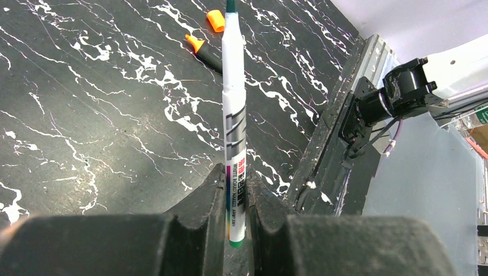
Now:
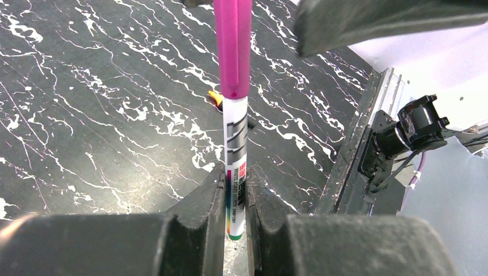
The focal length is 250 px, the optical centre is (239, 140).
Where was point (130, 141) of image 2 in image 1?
[89, 84]
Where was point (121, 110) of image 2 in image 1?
[76, 46]
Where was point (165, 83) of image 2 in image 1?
[133, 19]
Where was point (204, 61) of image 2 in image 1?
[181, 1]
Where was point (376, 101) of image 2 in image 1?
[360, 68]
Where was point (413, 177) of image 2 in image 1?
[388, 146]
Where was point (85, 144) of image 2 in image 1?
[28, 82]
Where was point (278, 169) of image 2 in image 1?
[259, 129]
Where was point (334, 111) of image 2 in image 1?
[319, 73]
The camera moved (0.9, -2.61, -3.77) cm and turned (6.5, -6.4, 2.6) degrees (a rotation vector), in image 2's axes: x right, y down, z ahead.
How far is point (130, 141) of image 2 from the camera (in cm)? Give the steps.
Same point in image 1: (89, 84)
Lens distortion: small
With the camera's turn undone = (89, 84) rotated by (-6.5, 6.4, -2.6) degrees = (125, 121)
Shift in y = 121 - 141 = -20 px
Pixels from centre = 121 - 140 = -19 px
Depth = (focal length * move down - pixels from centre * move ahead) / shift = (250 * (-2.61) - (-19) * (-3.77)) / (-20) = (-652.5 - 71.63) / (-20) = -724.13 / (-20) = 36.2 cm
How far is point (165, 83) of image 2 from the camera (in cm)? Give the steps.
Same point in image 1: (133, 19)
Lens distortion: small
With the camera's turn undone = (133, 19) rotated by (-6.5, 6.4, -2.6) degrees = (164, 60)
Shift in y = 60 - 83 = -23 px
Pixels from centre = 60 - 140 = -80 px
Depth = (focal length * move down - pixels from centre * move ahead) / shift = (250 * (-2.61) - (-80) * (-3.77)) / (-23) = (-652.5 - 301.6) / (-23) = -954.1 / (-23) = 41.5 cm
